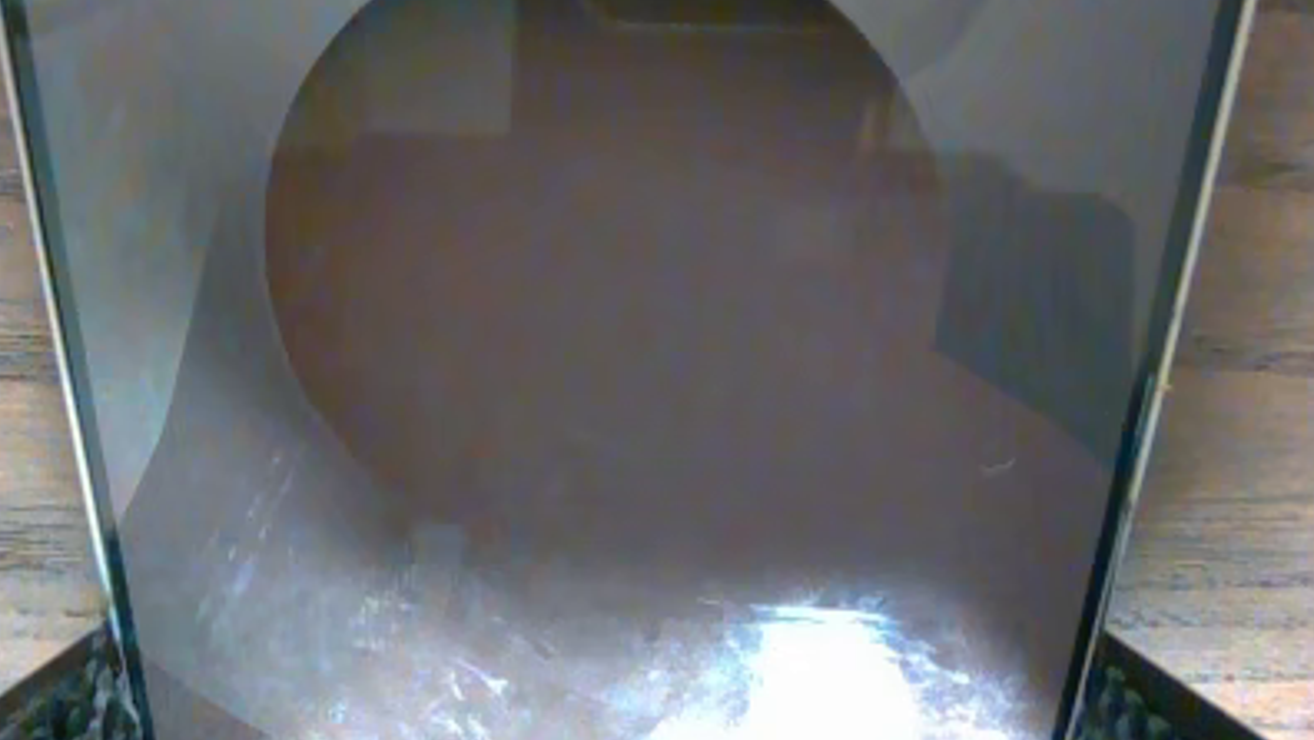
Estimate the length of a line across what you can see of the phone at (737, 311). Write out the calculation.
Physical span ≈ 8.6 cm
Opposite edges: (54, 311), (1179, 311)
Span in the image = 1179 - 54 = 1125 px
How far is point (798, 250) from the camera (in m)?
0.077
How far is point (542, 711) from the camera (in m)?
0.091
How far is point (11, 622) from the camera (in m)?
0.096
